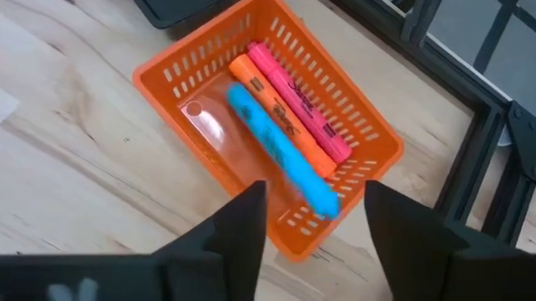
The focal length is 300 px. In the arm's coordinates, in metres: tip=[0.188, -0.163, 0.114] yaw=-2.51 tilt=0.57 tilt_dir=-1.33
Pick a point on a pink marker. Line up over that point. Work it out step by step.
Pink marker: at (300, 106)
Where the gripper would land: (262, 187)
Error right in the picture ≈ 0.027 m
Error up in the picture ≈ 0.064 m
Picture right, in the arm's axes = (cos(yaw), sin(yaw)) = (cos(-2.51), sin(-2.51)) = (-0.807, -0.590)
Picture up, in the arm's axes = (-sin(yaw), cos(yaw)) = (0.590, -0.807)
Move = error right × picture right + error up × picture up = 0.027 × (-0.807, -0.590) + 0.064 × (0.590, -0.807) = (0.016, -0.068) m
New position = tip + move = (0.188, -0.163) + (0.016, -0.068) = (0.204, -0.231) m
Distance to move = √(0.016² + (-0.068)²) = 0.070 m
Lined up before the move (within 0.02 m)? 0.070 ≥ 0.02, so no
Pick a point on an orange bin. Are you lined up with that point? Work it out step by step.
Orange bin: at (178, 65)
Where the gripper would land: (262, 187)
Error right in the picture ≈ -0.064 m
Error up in the picture ≈ 0.079 m
Picture right, in the arm's axes = (cos(yaw), sin(yaw)) = (cos(-2.51), sin(-2.51)) = (-0.807, -0.590)
Picture up, in the arm's axes = (-sin(yaw), cos(yaw)) = (0.590, -0.807)
Move = error right × picture right + error up × picture up = -0.064 × (-0.807, -0.590) + 0.079 × (0.590, -0.807) = (0.098, -0.026) m
New position = tip + move = (0.188, -0.163) + (0.098, -0.026) = (0.286, -0.189) m
Distance to move = √(0.098² + (-0.026)²) = 0.101 m
Lined up (within 0.02 m)? 0.101 ≥ 0.02, so no
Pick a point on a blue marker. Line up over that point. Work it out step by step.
Blue marker: at (282, 151)
Where the gripper would land: (262, 187)
Error right in the picture ≈ 0.006 m
Error up in the picture ≈ 0.024 m
Picture right, in the arm's axes = (cos(yaw), sin(yaw)) = (cos(-2.51), sin(-2.51)) = (-0.807, -0.590)
Picture up, in the arm's axes = (-sin(yaw), cos(yaw)) = (0.590, -0.807)
Move = error right × picture right + error up × picture up = 0.006 × (-0.807, -0.590) + 0.024 × (0.590, -0.807) = (0.009, -0.023) m
New position = tip + move = (0.188, -0.163) + (0.009, -0.023) = (0.197, -0.186) m
Distance to move = √(0.009² + (-0.023)²) = 0.025 m
Lined up before the move (within 0.02 m)? 0.025 ≥ 0.02, so no
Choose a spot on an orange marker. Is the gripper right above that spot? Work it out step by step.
Orange marker: at (272, 111)
Where the gripper would land: (262, 187)
Error right in the picture ≈ 0.005 m
Error up in the picture ≈ 0.059 m
Picture right, in the arm's axes = (cos(yaw), sin(yaw)) = (cos(-2.51), sin(-2.51)) = (-0.807, -0.590)
Picture up, in the arm's axes = (-sin(yaw), cos(yaw)) = (0.590, -0.807)
Move = error right × picture right + error up × picture up = 0.005 × (-0.807, -0.590) + 0.059 × (0.590, -0.807) = (0.031, -0.051) m
New position = tip + move = (0.188, -0.163) + (0.031, -0.051) = (0.219, -0.214) m
Distance to move = √(0.031² + (-0.051)²) = 0.060 m
Lined up (within 0.02 m)? 0.060 ≥ 0.02, so no
